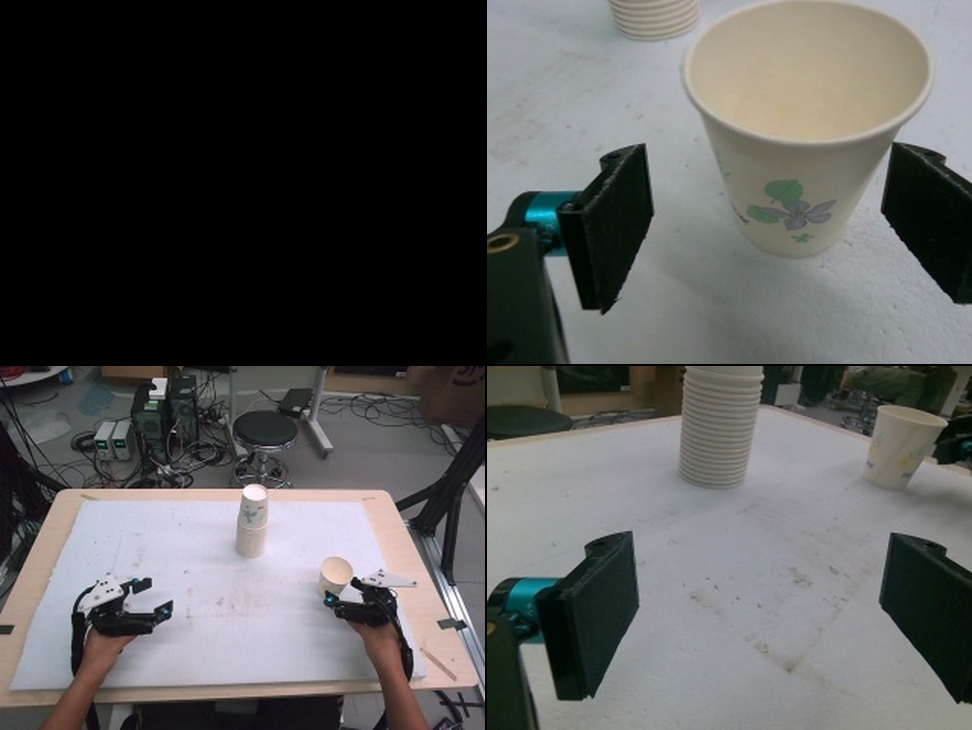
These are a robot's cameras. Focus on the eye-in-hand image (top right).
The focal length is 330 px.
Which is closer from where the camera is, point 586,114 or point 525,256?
point 525,256

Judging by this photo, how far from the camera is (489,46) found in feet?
0.903

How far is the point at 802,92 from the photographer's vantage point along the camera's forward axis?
5.19 inches

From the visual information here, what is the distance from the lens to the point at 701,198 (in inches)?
6.49

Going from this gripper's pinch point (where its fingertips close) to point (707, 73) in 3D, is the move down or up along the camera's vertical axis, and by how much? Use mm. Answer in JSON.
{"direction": "up", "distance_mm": 43}

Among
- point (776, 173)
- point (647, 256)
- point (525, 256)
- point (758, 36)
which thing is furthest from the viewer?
point (647, 256)

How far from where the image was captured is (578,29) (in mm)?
283

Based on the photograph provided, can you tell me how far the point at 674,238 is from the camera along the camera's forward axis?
15.2 cm

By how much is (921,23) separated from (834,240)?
216 mm

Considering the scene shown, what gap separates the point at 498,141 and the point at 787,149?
0.194m

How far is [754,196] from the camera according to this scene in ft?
0.357

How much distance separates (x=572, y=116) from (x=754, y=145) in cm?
16.6

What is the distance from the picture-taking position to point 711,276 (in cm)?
14.0

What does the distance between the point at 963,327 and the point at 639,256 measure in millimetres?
133

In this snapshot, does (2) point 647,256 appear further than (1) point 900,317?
Yes

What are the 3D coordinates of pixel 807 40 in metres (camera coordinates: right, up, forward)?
(0.028, 0.052, 0.118)

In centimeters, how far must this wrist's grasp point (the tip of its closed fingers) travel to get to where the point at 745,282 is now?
4.4

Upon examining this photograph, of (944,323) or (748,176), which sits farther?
(944,323)

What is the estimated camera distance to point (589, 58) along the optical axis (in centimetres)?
25.3

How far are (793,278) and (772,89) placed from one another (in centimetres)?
7.8

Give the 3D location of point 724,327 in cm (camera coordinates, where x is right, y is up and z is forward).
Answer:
(-0.2, -5.6, 12.7)

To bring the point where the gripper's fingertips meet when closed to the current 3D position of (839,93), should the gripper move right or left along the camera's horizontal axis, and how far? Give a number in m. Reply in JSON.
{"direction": "right", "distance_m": 0.030}

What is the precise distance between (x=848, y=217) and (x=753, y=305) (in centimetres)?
5.2

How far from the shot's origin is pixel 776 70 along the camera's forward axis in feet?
0.416

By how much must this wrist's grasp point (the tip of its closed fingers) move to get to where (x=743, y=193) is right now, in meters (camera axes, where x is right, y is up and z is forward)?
(-0.008, 0.003, 0.000)

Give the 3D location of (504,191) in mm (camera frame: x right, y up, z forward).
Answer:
(-118, -5, 176)

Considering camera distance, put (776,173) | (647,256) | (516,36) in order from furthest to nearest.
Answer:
(516,36) > (647,256) > (776,173)
